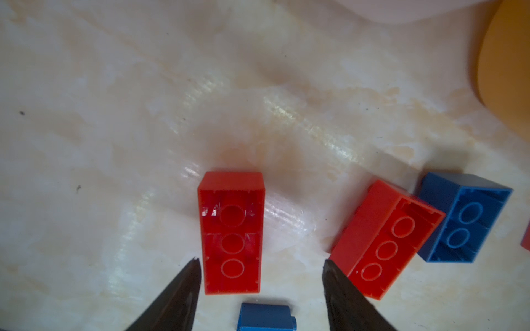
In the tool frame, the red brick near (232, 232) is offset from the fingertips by 0.014 m to the left, 0.014 m up and 0.010 m forward.
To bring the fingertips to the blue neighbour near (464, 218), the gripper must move 0.118 m to the right, 0.012 m up and 0.019 m forward.
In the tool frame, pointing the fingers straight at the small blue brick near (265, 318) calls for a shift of 0.004 m to the right and 0.070 m down.
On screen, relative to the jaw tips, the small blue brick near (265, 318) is lower.
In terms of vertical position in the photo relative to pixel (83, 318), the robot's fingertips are further up.
